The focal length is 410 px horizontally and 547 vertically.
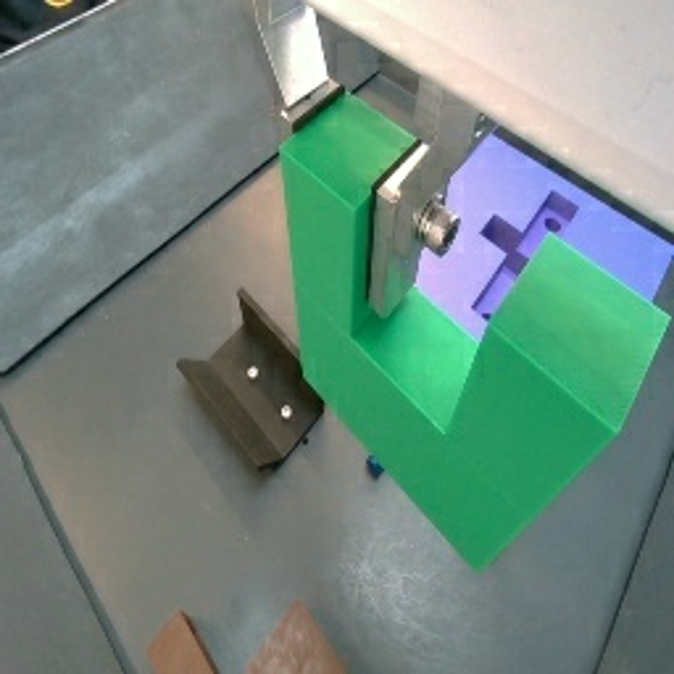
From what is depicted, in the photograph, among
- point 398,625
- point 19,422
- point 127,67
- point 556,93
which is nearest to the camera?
point 556,93

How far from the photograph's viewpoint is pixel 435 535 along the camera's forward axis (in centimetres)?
36.4

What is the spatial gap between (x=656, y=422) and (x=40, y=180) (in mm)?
678

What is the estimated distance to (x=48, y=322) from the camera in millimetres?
454

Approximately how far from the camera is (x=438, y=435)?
0.138 meters

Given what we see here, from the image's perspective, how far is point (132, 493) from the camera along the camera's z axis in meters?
0.382

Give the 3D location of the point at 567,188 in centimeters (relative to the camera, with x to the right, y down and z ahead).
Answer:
(28.3, -13.2, 48.4)

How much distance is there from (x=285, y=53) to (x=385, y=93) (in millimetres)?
603

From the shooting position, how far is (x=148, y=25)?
0.500 meters

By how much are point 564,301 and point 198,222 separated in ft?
1.666

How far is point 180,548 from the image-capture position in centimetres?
36.0

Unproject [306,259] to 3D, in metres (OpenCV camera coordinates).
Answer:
(-0.008, -0.020, 0.143)

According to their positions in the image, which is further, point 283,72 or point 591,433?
point 283,72

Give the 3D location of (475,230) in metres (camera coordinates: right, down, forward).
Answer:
(0.162, -0.088, 0.454)

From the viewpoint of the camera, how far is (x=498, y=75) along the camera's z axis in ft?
0.215

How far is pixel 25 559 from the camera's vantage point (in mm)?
348

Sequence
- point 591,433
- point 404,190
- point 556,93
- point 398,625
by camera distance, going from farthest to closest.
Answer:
point 398,625
point 404,190
point 591,433
point 556,93

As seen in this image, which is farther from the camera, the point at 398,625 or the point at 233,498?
the point at 233,498

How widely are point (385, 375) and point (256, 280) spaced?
0.372 m

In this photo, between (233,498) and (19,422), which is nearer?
(233,498)

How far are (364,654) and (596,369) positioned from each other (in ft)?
0.987

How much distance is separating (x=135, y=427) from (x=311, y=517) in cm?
19.1

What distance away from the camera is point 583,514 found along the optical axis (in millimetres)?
371
